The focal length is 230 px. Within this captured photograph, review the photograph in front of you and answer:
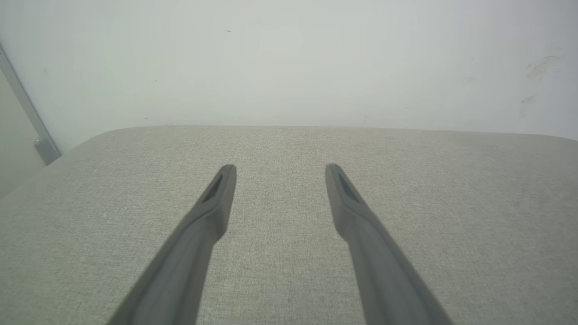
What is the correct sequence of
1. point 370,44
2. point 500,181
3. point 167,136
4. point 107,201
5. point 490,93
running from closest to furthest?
1. point 107,201
2. point 500,181
3. point 167,136
4. point 370,44
5. point 490,93

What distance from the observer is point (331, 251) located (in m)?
0.222

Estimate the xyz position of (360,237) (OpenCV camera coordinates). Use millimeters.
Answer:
(22, 24, 71)

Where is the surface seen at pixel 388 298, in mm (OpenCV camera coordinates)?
(25, 34, 55)

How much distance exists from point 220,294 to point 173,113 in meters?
0.602

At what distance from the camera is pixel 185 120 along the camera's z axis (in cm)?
66.7

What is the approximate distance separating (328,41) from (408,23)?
196mm

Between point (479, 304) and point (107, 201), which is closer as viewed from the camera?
point (479, 304)

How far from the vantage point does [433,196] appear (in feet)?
0.925

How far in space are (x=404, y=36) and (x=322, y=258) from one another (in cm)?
57.3

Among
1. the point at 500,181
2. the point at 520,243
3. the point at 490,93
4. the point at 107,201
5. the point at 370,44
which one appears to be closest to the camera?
the point at 520,243

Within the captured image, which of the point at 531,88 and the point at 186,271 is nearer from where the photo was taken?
the point at 186,271

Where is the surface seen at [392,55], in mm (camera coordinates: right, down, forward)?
(263, -275, 562)

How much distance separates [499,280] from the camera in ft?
0.651

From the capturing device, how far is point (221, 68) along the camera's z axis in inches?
22.86

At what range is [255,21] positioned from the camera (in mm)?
519

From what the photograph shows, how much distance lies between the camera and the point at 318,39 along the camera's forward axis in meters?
0.541

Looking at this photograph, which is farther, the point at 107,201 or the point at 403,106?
the point at 403,106

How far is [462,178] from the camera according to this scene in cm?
31.3

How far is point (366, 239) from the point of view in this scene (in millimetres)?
69

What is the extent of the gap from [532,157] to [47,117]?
123.3cm

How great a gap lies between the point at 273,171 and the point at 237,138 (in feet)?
0.436

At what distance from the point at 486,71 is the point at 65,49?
44.53 inches
